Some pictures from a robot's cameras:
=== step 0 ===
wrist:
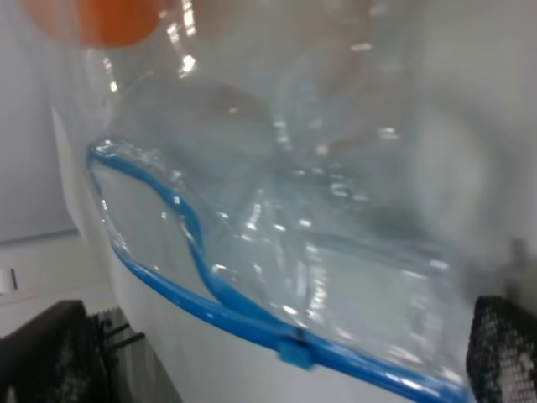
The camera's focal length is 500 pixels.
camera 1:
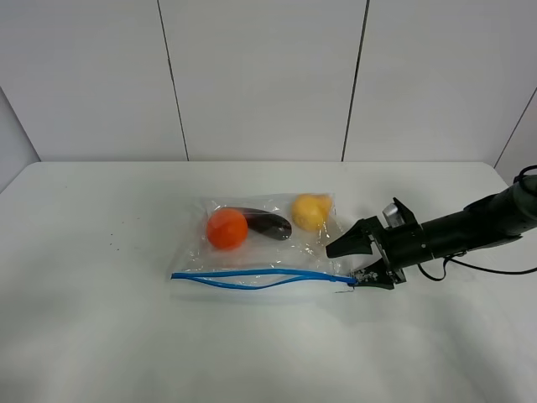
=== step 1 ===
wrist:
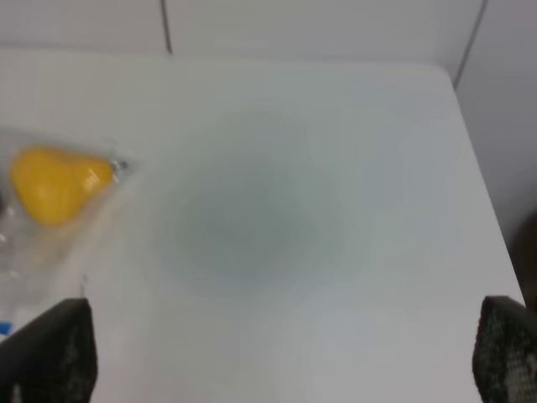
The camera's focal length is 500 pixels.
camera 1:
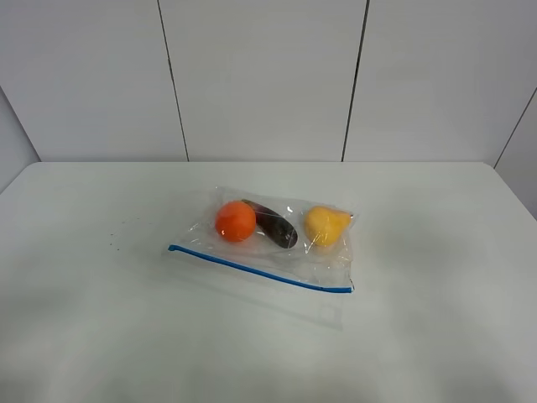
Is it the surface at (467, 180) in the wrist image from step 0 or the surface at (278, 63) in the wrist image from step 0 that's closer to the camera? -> the surface at (467, 180) in the wrist image from step 0
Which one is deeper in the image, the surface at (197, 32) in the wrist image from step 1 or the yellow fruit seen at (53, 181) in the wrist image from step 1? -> the surface at (197, 32) in the wrist image from step 1
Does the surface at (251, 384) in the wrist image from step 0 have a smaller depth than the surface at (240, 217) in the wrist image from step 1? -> yes
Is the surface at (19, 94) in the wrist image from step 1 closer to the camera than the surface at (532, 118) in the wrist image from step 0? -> no
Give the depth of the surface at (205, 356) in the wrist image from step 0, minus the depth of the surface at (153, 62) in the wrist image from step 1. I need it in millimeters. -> -341 millimeters
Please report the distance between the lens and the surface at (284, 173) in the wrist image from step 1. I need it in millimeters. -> 572 millimeters
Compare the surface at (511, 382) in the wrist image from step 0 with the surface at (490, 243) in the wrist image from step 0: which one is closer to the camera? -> the surface at (511, 382) in the wrist image from step 0
